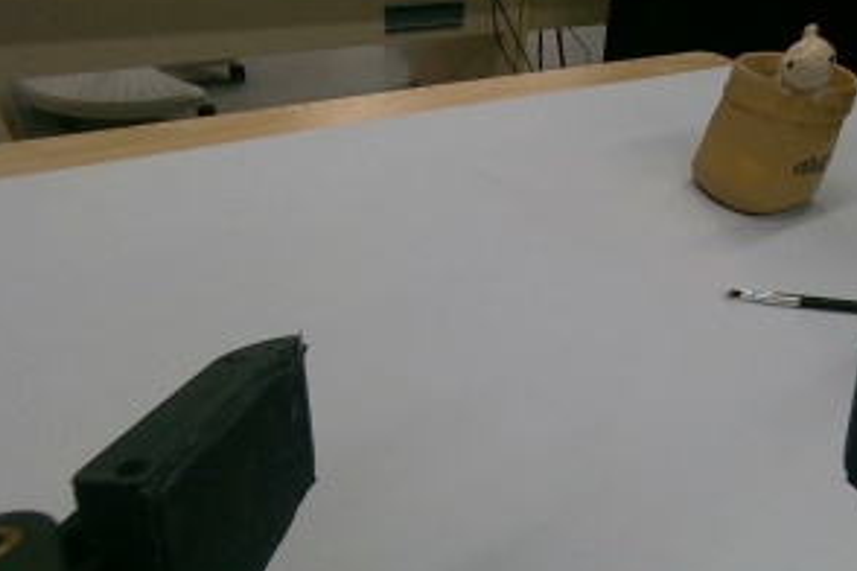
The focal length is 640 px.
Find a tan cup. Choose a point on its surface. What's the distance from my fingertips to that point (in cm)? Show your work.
Where the fingertips would meet: at (567, 370), depth ≈ 11.4 cm
Tan cup: at (773, 132), depth ≈ 35.8 cm
Forward = object depth − fingertip depth = 35.8 − 11.4 = 24.4 cm
Right of the fingertips ≈ 13.8 cm
Down from the fingertips ≈ -11.9 cm
Straight-line distance = √(forward² + right² + down²) = √(24.4² + 13.8² + (-11.9)²) = 30.5 cm
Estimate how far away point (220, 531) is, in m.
0.070
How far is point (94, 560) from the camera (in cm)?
6.1
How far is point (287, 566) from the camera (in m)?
0.190
